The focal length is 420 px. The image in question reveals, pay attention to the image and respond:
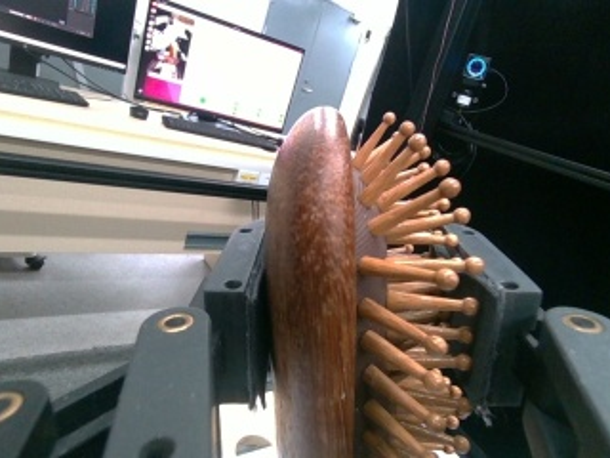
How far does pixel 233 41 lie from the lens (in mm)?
1590

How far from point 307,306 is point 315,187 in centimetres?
2.2

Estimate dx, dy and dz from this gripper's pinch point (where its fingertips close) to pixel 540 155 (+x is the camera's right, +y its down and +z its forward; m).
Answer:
(0.634, -0.209, 1.005)

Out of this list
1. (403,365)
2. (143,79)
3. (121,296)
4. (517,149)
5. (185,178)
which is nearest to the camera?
(403,365)

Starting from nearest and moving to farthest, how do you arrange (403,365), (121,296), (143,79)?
(403,365), (143,79), (121,296)

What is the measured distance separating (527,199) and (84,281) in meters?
1.701

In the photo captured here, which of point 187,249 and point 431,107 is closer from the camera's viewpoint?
point 431,107

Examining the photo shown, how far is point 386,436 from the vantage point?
86 millimetres

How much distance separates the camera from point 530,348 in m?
0.077

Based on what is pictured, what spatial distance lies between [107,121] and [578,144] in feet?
4.481

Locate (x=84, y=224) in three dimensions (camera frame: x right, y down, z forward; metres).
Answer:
(-0.693, -0.015, 1.308)

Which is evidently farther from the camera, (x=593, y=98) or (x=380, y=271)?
(x=593, y=98)

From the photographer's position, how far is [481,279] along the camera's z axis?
0.281 ft

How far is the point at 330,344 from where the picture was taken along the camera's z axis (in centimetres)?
7.4

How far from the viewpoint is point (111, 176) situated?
0.962 meters

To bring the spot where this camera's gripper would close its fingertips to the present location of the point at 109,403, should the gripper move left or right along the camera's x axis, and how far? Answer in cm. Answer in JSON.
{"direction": "left", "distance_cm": 4.4}

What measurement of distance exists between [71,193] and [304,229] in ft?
4.475

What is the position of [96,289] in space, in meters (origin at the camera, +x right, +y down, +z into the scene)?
(-0.866, 0.249, 1.724)

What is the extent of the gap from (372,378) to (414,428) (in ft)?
0.043

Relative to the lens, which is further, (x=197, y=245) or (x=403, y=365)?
(x=197, y=245)

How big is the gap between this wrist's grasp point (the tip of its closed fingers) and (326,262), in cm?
3.9

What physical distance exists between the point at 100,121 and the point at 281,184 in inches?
54.02

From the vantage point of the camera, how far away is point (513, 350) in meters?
0.082

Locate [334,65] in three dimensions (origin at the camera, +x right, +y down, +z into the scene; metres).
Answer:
(0.365, -2.013, 5.090)

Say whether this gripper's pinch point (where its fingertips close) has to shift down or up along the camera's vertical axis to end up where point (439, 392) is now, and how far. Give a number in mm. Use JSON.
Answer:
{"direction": "down", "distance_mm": 24}

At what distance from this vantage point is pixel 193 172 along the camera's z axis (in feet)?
4.396

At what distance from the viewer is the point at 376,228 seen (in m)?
0.099
